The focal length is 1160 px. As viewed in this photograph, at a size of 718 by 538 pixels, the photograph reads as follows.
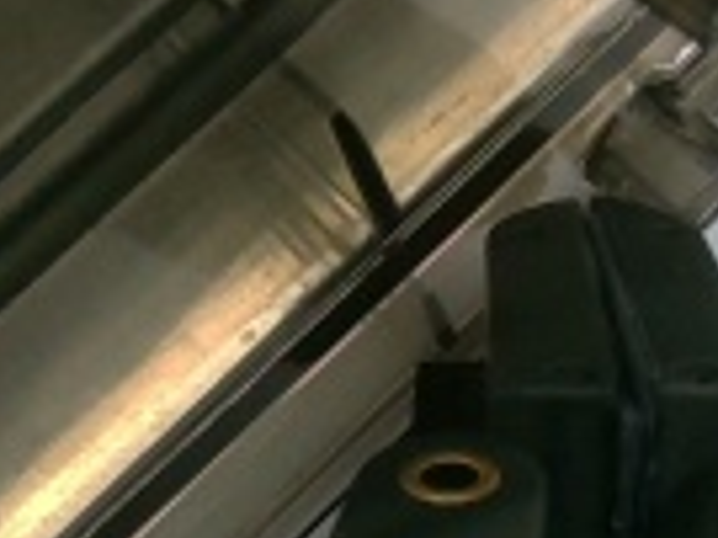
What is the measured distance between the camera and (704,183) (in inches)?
3.82

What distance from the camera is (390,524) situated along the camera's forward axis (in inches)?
2.78

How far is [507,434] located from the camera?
7.9 cm

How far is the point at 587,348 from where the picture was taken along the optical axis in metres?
0.082

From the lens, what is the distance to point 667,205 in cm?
9.9

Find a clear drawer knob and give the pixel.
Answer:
(672, 146)

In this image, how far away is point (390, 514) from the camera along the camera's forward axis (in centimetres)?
7.2
